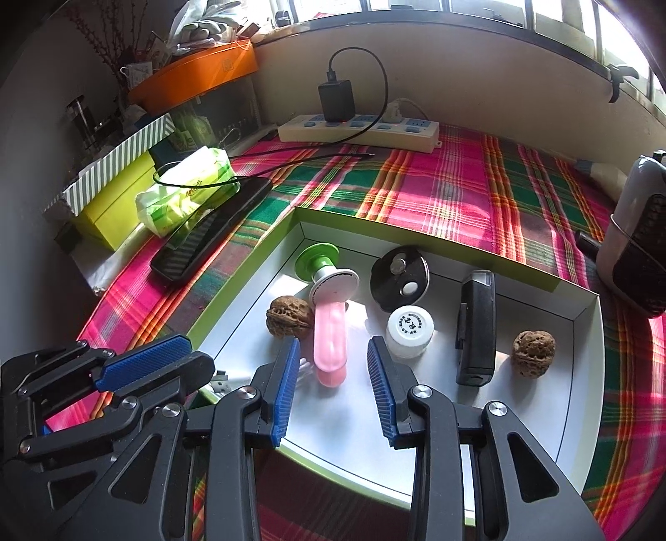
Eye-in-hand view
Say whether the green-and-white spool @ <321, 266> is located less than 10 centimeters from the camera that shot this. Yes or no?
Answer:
no
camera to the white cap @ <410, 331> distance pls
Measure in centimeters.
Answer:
That's 13.1 centimeters.
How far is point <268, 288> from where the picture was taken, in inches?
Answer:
It's about 7.4 inches away.
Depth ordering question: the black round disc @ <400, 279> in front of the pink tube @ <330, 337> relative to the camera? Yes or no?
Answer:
no
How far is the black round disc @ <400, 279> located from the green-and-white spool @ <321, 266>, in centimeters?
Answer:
About 5.0 centimeters apart.
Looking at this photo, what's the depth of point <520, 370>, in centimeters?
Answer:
Approximately 10.8 centimeters.
